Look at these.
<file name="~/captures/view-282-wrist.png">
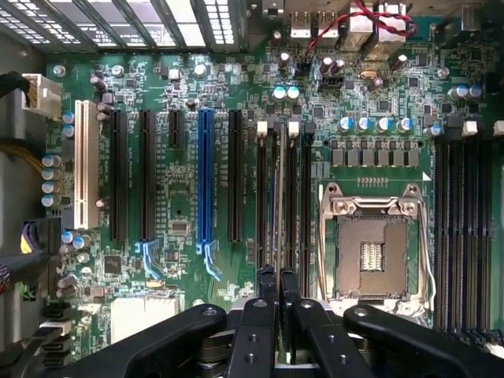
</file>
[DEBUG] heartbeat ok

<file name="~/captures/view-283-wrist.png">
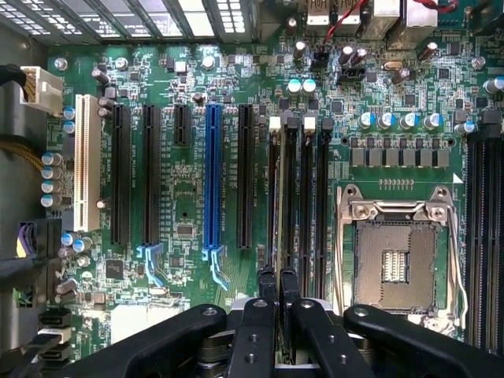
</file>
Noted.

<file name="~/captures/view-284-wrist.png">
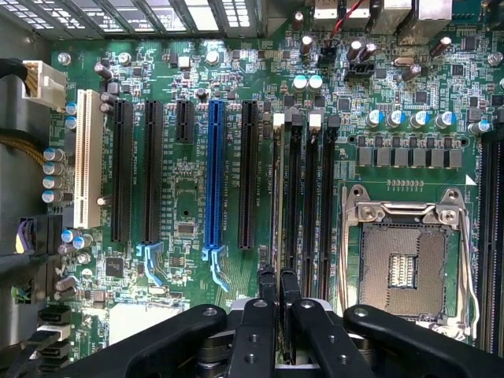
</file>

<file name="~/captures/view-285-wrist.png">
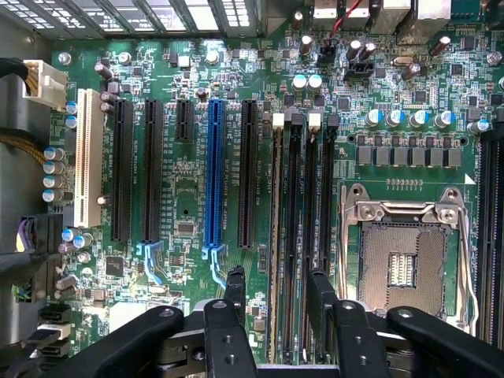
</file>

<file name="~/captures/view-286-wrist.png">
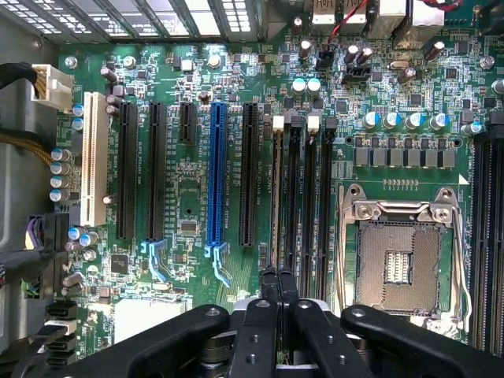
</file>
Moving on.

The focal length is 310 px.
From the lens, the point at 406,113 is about 19 cm away.
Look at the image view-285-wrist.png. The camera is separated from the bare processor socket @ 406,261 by 19 cm.
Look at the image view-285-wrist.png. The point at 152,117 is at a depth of 19 cm.
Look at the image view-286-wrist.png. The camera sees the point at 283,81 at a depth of 20 cm.
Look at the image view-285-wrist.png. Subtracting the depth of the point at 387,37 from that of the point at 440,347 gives -10 cm.
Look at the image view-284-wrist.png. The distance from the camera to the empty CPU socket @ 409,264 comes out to 19 cm.
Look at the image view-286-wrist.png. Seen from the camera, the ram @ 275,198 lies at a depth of 20 cm.
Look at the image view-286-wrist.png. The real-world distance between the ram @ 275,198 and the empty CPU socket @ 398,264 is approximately 9 cm.
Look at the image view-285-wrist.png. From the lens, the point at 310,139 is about 19 cm away.
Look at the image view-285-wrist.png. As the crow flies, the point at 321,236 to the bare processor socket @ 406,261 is 5 cm.
